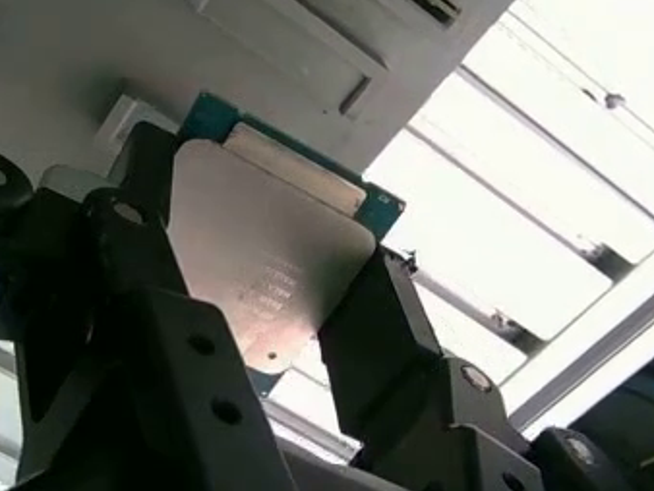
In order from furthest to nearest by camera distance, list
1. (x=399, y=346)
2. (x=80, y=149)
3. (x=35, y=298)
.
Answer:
(x=80, y=149) > (x=399, y=346) > (x=35, y=298)

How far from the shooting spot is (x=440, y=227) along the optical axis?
25.9cm

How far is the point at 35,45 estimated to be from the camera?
0.209 meters

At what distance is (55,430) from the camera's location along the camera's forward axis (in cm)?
9.1

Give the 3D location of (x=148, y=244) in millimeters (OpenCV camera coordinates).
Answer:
(-24, 0, 102)

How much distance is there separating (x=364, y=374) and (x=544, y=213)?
5.65 inches

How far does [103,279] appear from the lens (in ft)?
0.303

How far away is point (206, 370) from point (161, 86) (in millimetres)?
153

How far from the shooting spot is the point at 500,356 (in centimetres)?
28.8

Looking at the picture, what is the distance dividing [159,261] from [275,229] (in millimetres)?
44

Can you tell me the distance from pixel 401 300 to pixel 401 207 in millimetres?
20

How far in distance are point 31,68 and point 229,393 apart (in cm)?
16.5

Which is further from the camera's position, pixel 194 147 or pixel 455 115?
pixel 455 115

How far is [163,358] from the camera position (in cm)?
7.9

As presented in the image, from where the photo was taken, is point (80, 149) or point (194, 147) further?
point (80, 149)

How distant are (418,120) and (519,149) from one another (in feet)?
0.112

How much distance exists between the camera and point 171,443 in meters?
0.071

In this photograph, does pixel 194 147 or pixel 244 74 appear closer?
pixel 194 147

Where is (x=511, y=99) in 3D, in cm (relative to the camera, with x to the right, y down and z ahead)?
(5.5, -4.4, 24.1)

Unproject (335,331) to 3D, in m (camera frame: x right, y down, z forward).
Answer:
(0.001, 0.017, 0.150)

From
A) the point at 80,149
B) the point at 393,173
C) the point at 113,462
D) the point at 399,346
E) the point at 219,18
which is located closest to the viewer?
the point at 113,462

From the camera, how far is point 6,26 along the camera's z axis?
8.07 inches

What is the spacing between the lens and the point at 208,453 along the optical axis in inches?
2.75
